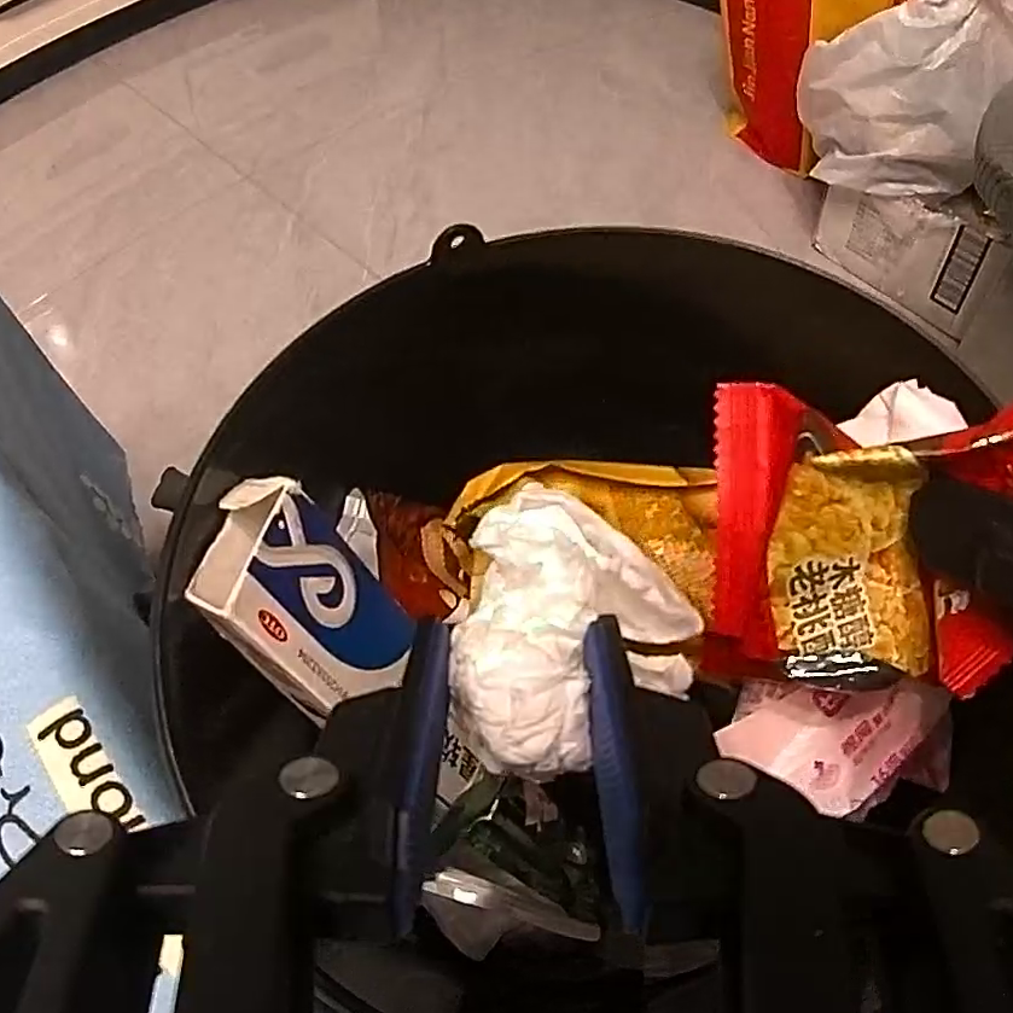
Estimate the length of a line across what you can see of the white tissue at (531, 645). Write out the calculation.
Physical span ≈ 4.7 cm
Endpoints: (458, 735), (623, 536)
Span in pixels = √((623 − 458)² + (735 − 536)²) = 259 px
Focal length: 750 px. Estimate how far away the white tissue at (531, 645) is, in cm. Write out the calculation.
Distance from the camera = focal length × physical span / span in pixels = 750 × 4.7 / 259 = 13.6 cm
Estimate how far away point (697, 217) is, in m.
0.90
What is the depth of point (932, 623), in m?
0.13
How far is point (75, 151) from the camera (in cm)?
106.0
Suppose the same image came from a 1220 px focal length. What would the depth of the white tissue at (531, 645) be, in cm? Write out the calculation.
Distance from the camera = focal length × physical span / span in pixels = 1220 × 4.7 / 259 = 22.1 cm
